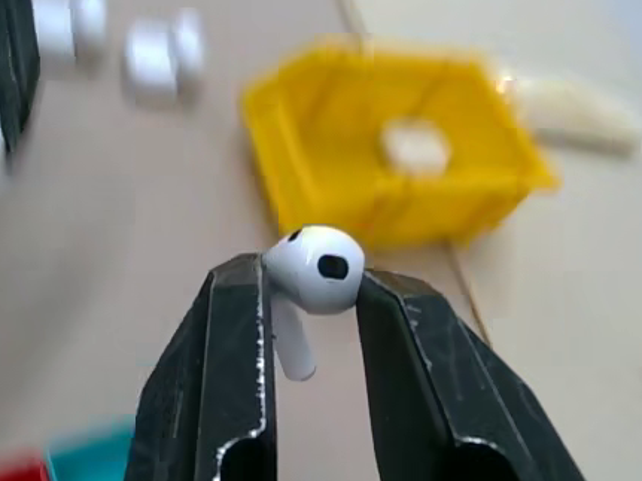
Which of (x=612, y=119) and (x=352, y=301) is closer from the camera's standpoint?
(x=352, y=301)

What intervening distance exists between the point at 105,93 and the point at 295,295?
1.002 feet

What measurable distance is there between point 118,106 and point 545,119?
1.136ft

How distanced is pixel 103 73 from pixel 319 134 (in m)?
0.146

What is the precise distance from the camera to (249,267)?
0.283ft

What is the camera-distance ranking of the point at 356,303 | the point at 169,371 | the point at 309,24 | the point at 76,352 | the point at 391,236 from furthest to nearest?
the point at 309,24 > the point at 391,236 > the point at 76,352 > the point at 356,303 > the point at 169,371

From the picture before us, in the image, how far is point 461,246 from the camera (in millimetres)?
408

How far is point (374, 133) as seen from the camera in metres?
0.429

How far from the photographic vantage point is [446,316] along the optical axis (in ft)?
0.245

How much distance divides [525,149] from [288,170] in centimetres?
15.7

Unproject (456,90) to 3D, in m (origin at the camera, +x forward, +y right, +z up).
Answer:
(0.419, 0.093, 0.104)

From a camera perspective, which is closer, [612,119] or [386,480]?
[386,480]

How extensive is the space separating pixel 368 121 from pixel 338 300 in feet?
1.100

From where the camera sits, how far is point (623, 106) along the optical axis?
0.550 m

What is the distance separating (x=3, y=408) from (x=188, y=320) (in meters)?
0.209

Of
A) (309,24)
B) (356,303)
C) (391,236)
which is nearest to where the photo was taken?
(356,303)

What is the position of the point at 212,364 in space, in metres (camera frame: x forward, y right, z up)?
(0.065, -0.012, -0.014)

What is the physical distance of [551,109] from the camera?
0.506 m

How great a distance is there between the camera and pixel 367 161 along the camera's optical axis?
1.367 feet

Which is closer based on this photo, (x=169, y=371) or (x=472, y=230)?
(x=169, y=371)

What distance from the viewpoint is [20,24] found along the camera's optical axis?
0.179m

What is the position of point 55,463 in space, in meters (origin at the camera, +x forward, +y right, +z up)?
(0.222, -0.103, -0.087)

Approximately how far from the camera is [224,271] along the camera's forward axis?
0.084 metres
